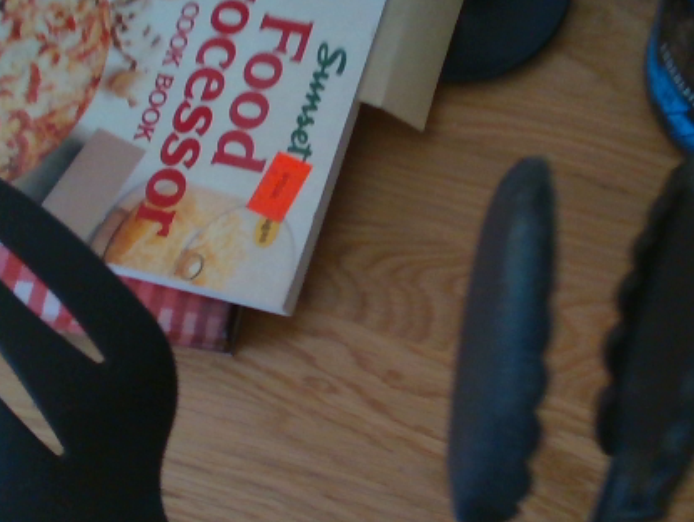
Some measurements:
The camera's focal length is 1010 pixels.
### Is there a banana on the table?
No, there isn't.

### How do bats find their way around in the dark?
Many bats make high-pitched sounds and listen for the echoes.

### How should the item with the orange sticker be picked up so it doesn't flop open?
Grip it firmly across the spine.

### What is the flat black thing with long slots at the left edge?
A slotted spatula or turner.

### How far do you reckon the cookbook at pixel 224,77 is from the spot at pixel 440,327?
approx. 15 cm

